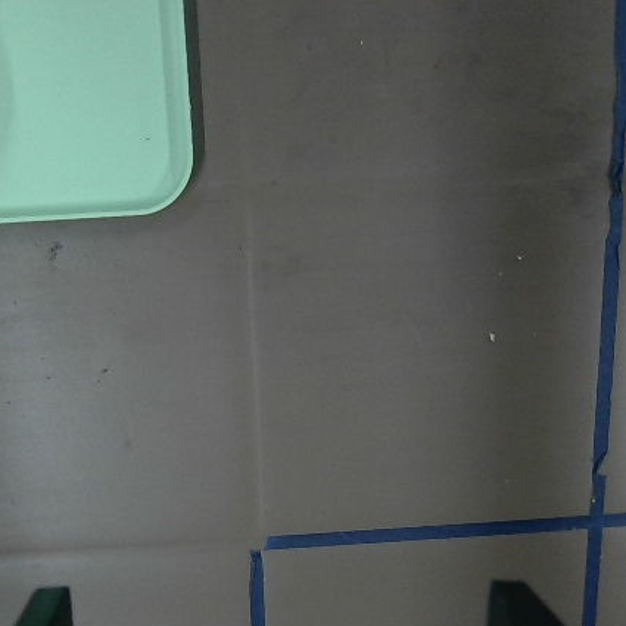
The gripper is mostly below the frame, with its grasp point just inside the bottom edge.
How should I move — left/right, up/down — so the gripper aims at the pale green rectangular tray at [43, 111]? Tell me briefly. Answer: 12.3 centimetres left and 18.0 centimetres up, roughly.
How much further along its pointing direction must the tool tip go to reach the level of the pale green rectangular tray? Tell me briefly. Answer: 26.8 centimetres forward.
